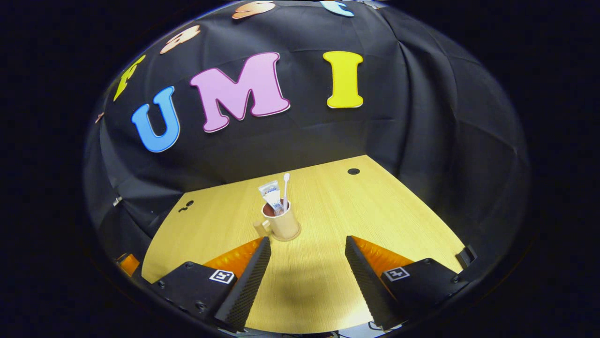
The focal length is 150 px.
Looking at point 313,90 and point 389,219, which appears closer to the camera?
point 389,219

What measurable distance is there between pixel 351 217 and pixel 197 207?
0.69 m

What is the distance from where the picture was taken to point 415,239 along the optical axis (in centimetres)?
27.6

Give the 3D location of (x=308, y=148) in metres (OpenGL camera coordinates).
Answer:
(0.035, 0.129, -0.686)

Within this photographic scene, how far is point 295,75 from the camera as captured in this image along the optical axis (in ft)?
1.54

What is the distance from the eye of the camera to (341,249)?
0.31m

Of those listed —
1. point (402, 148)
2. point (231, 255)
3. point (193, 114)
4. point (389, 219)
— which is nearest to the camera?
point (231, 255)

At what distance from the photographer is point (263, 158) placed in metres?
0.69

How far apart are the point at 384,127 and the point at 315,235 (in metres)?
0.66

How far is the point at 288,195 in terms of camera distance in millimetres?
572

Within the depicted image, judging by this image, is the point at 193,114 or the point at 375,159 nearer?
the point at 193,114

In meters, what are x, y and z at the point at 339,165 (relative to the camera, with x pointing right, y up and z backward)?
(0.185, 0.043, -0.715)

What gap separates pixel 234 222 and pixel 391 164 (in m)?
0.81

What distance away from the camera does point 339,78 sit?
49.3 centimetres

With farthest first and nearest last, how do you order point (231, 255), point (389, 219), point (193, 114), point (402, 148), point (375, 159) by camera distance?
point (375, 159) → point (402, 148) → point (193, 114) → point (389, 219) → point (231, 255)

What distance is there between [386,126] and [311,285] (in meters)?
0.79

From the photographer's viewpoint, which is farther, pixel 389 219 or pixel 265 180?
pixel 265 180

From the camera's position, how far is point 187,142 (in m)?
0.53

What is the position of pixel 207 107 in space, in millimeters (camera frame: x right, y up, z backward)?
(-370, 294, -461)

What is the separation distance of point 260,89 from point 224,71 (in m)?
0.18

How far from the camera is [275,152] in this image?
67.3 cm

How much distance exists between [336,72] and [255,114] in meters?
0.39

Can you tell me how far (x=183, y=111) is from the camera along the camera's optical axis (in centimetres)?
43.4
